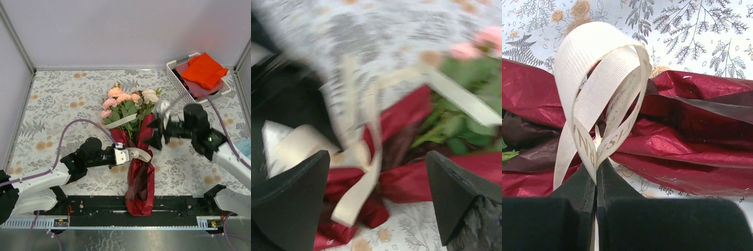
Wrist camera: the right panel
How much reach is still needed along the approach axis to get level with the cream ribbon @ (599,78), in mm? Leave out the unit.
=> 45
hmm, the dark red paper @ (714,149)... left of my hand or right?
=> right
